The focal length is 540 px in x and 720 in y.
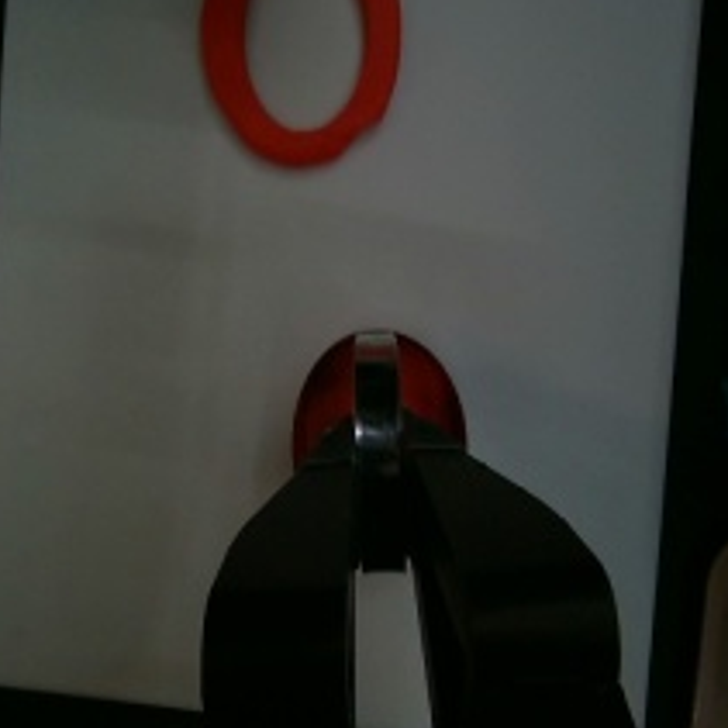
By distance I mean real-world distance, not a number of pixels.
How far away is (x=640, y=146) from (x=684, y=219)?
25mm

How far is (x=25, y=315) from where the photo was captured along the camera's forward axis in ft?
0.60

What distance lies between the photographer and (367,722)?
0.19 meters

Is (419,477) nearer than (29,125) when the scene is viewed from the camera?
Yes

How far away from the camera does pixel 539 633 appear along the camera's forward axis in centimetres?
7.1

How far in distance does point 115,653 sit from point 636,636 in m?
0.19

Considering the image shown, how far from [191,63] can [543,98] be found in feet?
0.40

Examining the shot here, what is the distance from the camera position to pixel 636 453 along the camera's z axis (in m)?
0.19

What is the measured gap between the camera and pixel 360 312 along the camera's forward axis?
0.19 m

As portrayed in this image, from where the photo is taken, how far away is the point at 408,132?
0.610ft

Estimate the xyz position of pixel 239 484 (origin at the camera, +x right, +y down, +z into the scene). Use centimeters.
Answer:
(-4.4, 3.2, 18.8)

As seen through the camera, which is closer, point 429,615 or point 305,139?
point 429,615

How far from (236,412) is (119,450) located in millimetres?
42

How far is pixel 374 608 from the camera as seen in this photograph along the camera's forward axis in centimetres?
19.1

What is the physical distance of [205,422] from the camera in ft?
0.61

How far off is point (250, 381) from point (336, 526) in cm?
10.5

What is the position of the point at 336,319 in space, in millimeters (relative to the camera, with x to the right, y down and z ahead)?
(-10, -12, 187)

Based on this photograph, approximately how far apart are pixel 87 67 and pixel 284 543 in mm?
160

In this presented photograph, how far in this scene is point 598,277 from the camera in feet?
0.62

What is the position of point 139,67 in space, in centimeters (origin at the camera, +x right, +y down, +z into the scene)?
(-7.6, -7.6, 18.2)

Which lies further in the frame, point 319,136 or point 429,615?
point 319,136
